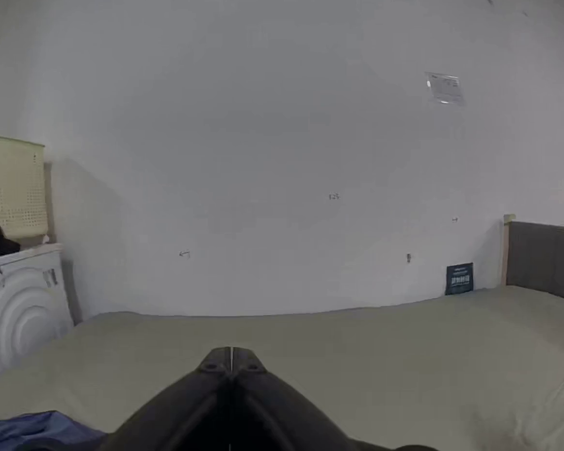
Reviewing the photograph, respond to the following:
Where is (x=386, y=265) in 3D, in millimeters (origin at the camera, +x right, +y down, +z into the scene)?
(474, 172, 1191)

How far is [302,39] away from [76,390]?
1.568m

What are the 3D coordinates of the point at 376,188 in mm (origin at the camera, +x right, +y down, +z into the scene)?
(417, -160, 1170)

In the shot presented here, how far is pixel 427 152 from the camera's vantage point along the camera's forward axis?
1.179 m

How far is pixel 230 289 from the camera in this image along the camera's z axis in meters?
1.155

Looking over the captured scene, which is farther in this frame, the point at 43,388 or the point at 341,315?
the point at 341,315

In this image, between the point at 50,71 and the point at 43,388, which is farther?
the point at 50,71

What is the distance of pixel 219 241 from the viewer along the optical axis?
44.92 inches

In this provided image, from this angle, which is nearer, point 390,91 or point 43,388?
point 43,388

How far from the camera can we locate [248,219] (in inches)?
44.97

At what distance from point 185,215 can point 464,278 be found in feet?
4.566

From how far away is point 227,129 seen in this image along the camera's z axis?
1.112 meters

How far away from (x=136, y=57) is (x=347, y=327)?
4.980 ft

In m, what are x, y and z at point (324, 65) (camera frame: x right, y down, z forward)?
(0.216, -0.721, 1.122)

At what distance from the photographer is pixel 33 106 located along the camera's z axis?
1017mm

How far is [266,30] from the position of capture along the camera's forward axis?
109.1cm

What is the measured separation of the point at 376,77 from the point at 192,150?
911mm

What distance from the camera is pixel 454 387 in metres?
0.508

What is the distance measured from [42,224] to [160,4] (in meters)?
1.291

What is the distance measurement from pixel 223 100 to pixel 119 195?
63.9 cm

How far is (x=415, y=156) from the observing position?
1176 millimetres
